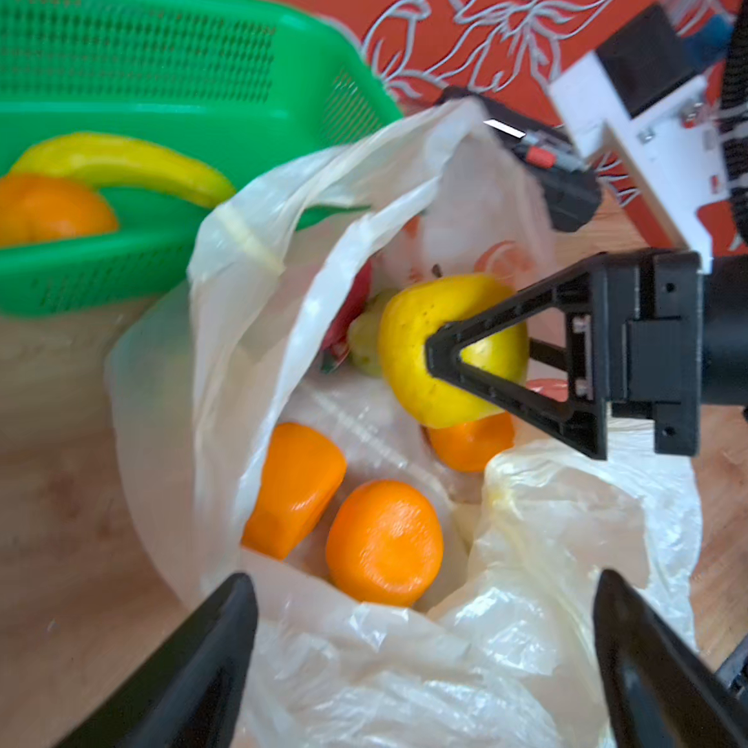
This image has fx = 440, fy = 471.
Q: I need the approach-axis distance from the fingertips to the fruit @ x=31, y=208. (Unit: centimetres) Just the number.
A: 20.2
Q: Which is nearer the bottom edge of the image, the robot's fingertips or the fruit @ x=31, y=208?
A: the robot's fingertips
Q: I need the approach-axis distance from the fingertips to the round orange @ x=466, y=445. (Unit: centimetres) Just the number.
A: 20.3
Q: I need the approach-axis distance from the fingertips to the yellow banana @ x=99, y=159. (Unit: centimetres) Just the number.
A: 30.1
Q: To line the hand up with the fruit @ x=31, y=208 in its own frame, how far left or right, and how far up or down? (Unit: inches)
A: 8.9 to the left; 1.6 up
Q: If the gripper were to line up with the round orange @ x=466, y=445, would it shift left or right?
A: right
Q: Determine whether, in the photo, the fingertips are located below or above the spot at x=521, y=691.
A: above
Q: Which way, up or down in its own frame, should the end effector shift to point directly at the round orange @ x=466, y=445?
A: down
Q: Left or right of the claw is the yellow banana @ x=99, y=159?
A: left
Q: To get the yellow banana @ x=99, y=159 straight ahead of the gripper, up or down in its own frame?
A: up
